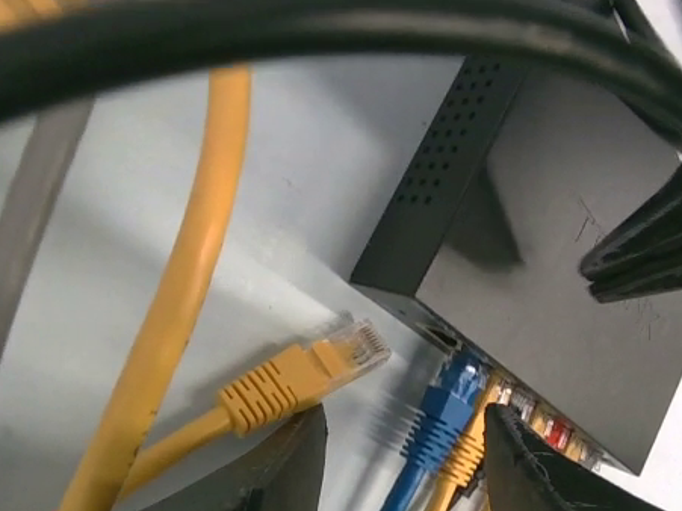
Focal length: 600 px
Prompt: Check the distance from my fingertips to the blue plug at <448, 396>. Answer in mm. Reply in plain English.
Response: Approximately 25 mm.

Prompt: Which way should the end effector shift to line up with the loose yellow plug at <315, 369>, left or right? Reply in plain English.
Response: For the loose yellow plug at <315, 369>, it's left.

